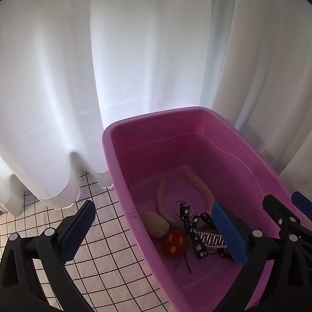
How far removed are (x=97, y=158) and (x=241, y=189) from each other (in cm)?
32.3

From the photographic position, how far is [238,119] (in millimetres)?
326

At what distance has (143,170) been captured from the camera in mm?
366

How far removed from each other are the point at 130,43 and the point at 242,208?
0.416m

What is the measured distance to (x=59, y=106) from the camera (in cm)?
23.3

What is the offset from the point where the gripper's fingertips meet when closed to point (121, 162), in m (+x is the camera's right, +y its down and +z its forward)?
(-0.066, -0.027, 0.165)

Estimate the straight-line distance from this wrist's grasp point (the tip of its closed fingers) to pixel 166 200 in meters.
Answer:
0.246

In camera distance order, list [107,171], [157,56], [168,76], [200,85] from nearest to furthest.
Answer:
[157,56] → [168,76] → [200,85] → [107,171]

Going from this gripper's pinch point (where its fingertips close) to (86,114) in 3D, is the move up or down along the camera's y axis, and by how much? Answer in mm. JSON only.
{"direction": "up", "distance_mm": 108}

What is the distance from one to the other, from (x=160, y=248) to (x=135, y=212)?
0.171 meters

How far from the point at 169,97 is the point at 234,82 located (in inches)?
5.78

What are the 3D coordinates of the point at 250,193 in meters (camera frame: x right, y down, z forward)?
(0.205, 0.079, 0.262)

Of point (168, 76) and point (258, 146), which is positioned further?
point (258, 146)

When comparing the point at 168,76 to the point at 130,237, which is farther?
the point at 130,237

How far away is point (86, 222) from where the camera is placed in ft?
0.279

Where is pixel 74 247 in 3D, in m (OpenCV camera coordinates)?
(-0.048, 0.054, 0.065)

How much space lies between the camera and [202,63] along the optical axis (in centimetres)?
25.3

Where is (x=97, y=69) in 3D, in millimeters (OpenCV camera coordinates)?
(-104, -156, 215)

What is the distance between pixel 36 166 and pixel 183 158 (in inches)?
14.12

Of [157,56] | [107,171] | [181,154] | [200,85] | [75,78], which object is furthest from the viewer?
[181,154]

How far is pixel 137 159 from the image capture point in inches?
13.05

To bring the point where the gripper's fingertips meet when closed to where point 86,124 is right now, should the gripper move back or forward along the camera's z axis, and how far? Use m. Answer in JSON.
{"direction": "forward", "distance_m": 0.100}

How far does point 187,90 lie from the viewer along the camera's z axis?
0.960 ft

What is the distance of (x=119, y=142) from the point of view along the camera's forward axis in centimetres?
27.2

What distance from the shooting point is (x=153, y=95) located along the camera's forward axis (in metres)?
0.295

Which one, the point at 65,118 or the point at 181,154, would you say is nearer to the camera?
the point at 65,118

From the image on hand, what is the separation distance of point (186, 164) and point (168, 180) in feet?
0.233
